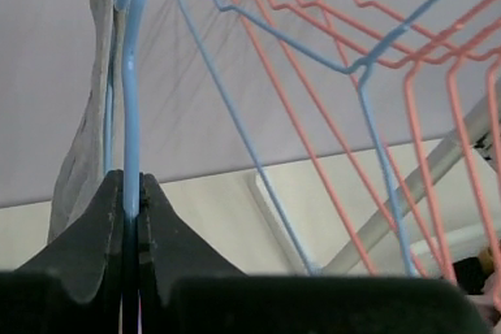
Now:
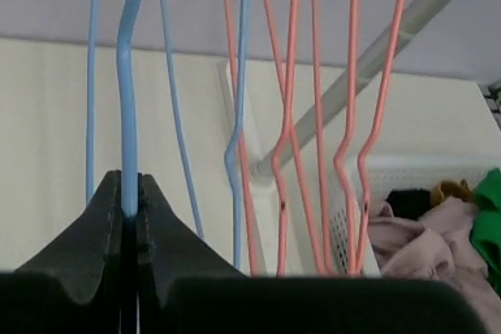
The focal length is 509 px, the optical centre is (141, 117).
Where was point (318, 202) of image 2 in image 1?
hidden
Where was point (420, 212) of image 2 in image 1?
[481, 283]
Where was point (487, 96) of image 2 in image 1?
[476, 147]
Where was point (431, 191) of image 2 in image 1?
[479, 257]
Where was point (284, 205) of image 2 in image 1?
hidden
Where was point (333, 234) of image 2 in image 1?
hidden
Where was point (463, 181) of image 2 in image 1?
out of view
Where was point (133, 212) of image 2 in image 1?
on the gripper
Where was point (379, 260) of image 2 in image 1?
out of view
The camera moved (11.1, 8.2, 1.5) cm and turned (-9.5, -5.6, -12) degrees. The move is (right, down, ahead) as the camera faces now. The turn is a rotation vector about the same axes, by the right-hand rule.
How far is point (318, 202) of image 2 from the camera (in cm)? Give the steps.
Match in image 1: hidden, so can't triangulate
Depth by eye ≈ 67.8 cm
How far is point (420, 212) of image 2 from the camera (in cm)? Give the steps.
Match in image 1: (481, 283)
Lens distortion: too large to triangulate
Depth by eye ≈ 61.4 cm
